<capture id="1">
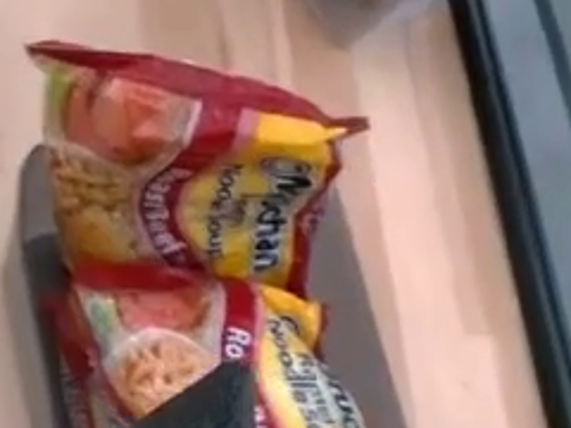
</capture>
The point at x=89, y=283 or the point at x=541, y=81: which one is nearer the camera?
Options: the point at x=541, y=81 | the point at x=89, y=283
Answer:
the point at x=89, y=283
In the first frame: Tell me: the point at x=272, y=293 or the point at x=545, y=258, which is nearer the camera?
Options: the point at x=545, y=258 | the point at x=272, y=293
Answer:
the point at x=272, y=293
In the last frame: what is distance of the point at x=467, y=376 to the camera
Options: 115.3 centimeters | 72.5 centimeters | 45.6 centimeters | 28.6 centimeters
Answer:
45.6 centimeters
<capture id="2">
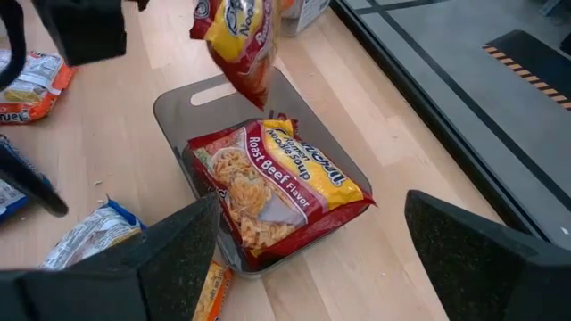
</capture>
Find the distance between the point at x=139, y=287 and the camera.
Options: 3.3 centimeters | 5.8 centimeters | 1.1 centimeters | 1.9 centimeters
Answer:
5.8 centimeters
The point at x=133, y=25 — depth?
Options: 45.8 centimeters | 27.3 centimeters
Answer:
45.8 centimeters
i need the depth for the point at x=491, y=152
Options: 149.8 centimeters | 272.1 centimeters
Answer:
149.8 centimeters
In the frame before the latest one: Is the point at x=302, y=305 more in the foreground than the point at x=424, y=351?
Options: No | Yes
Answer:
Yes
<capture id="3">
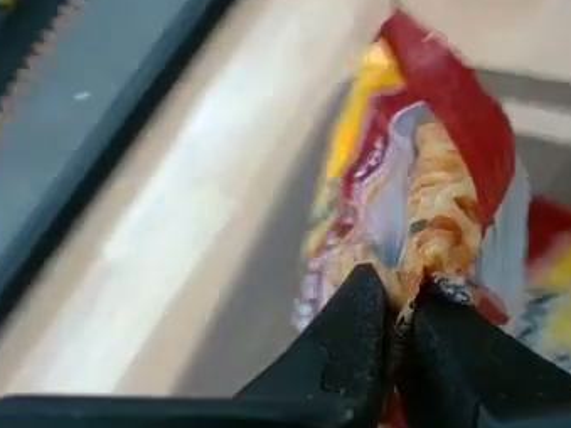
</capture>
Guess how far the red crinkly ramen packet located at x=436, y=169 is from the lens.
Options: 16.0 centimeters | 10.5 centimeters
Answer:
10.5 centimeters
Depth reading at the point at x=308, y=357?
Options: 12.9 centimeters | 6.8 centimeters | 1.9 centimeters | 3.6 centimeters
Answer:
6.8 centimeters
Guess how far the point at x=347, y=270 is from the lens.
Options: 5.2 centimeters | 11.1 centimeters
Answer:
11.1 centimeters
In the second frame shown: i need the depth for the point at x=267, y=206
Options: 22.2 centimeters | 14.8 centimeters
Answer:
22.2 centimeters
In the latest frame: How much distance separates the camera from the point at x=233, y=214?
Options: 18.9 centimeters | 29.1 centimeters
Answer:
29.1 centimeters
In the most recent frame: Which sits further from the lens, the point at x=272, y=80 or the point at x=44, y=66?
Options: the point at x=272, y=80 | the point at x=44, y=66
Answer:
the point at x=44, y=66
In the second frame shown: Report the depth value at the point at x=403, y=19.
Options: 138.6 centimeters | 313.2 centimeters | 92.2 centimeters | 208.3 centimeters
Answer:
208.3 centimeters
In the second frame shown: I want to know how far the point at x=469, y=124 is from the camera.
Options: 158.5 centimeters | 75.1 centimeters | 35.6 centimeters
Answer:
158.5 centimeters
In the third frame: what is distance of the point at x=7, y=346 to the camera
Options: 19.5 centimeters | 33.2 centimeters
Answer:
33.2 centimeters
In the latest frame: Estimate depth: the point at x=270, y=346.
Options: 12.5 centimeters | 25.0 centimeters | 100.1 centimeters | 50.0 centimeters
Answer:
25.0 centimeters
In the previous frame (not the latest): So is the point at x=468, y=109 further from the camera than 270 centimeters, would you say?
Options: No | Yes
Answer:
No
